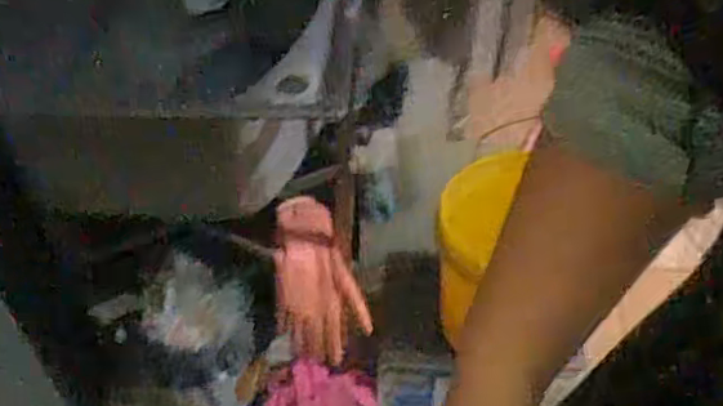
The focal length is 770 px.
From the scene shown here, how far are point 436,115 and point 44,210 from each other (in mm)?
648

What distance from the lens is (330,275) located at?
1153 millimetres

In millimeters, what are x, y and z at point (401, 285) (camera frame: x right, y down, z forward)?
(76, 155, 1443)

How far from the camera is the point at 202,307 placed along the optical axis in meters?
1.182

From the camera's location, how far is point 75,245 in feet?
3.683

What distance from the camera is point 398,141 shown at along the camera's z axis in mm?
1318

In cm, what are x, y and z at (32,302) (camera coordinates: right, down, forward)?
(-49.6, 14.8, 112.5)

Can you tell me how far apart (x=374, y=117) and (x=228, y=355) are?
0.457m

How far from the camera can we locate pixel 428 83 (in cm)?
128.8

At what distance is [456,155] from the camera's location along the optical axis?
55.26 inches

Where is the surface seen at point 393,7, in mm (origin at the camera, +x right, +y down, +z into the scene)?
(46, -281, 1149)

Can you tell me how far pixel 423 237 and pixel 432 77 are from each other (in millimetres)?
299

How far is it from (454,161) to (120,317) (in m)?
0.635

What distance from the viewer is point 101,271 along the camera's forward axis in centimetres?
117.2

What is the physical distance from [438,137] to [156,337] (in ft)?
1.912

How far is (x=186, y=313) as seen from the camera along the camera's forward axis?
118.7 cm

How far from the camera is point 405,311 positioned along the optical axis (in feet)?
4.722

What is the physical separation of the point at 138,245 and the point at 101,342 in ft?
0.531
